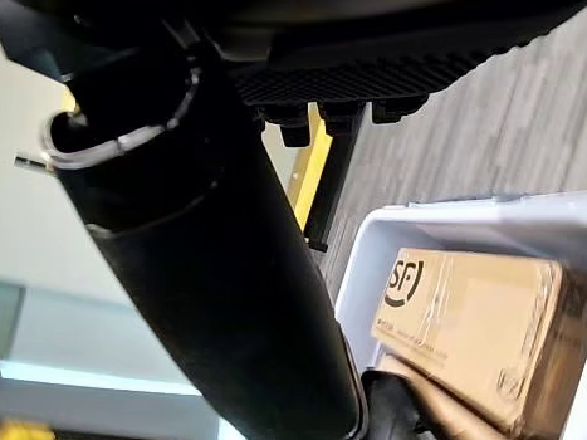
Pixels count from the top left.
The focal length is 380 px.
- farthest of pixel <4, 4> and pixel <559, 108>: pixel <559, 108>
- line length pixel <170, 299> to pixel <500, 147>: 112 centimeters
- pixel <170, 299> camera depth: 6 centimeters
- pixel <337, 418> depth value: 9 centimeters
